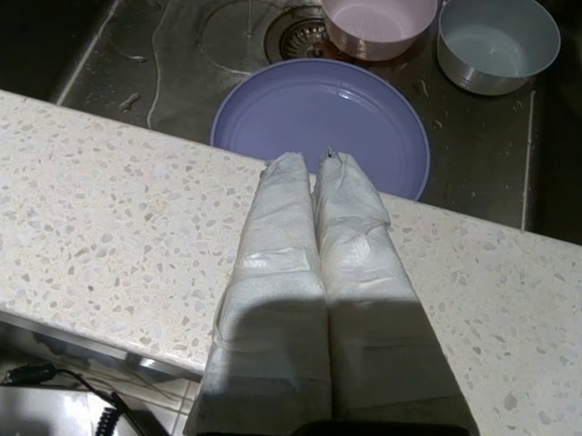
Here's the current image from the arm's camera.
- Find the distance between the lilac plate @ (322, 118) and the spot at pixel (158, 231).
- about 31.8 cm
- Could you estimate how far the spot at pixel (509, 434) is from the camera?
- about 19.4 cm
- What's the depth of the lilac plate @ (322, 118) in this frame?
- about 50.3 cm
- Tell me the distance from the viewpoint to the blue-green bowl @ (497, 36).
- about 56.2 cm
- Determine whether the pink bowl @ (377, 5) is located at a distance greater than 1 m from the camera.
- no
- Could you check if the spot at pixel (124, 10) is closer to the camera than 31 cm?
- no
